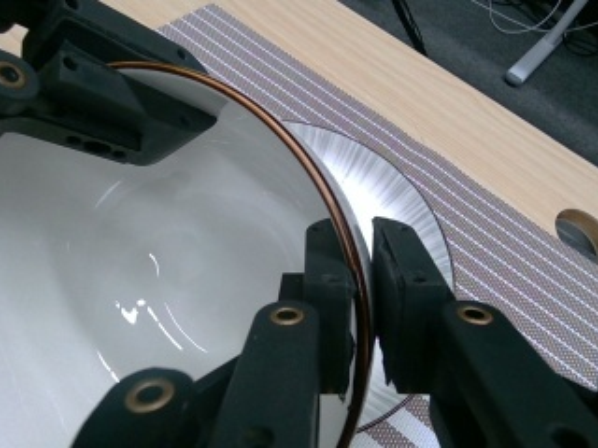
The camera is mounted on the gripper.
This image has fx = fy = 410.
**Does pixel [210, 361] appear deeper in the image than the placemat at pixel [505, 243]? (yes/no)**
No.

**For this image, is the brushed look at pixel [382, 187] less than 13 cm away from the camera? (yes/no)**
No.

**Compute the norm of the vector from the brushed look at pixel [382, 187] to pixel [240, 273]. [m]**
0.148 m.

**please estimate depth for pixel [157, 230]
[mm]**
138 mm.

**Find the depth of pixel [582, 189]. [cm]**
32.3 cm.

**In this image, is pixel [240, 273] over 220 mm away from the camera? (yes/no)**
No.

